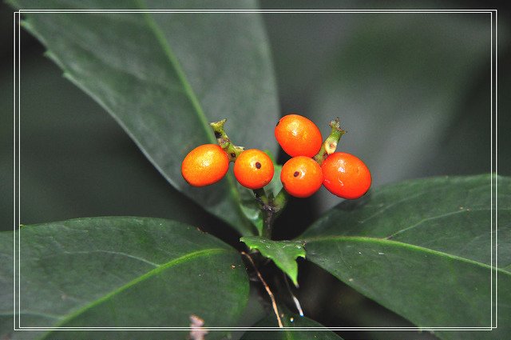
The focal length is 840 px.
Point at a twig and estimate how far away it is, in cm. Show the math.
Pixel: (267, 289)
Opposite edges: (243, 251), (283, 327)
Apparent span = √((283 − 243)² + (327 − 251)²) = 86 px
Actual span ≈ 1.4 cm
Depth = focal length × actual span ÷ apparent span = 840 × 1.4 ÷ 86 = 13.7 cm
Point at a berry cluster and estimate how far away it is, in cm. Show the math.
Pixel: (293, 172)
Opposite edges: (183, 161), (368, 169)
Apparent span = √((368 − 183)² + (169 − 161)²) = 185 px
Actual span ≈ 2.9 cm
Depth = focal length × actual span ÷ apparent span = 840 × 2.9 ÷ 185 = 13.2 cm
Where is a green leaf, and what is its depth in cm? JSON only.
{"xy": [279, 253], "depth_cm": 12.8}
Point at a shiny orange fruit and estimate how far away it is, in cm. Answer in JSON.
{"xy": [298, 136], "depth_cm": 13.2}
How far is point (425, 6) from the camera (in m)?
0.202
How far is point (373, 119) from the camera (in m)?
0.191
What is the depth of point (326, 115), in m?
0.190
